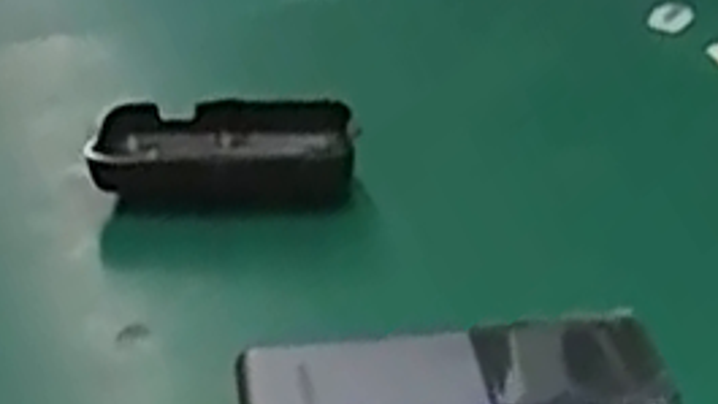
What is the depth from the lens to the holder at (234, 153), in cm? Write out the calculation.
Edge pixels: (83, 153), (354, 153)
True span parallel to the image plane ≈ 11.5 cm
Span in the image = 354 - 83 = 271 px
Focal length ≈ 1640 px
Depth = focal length × true span / span in the image = 1640 × 11.5 / 271 = 69.6 cm
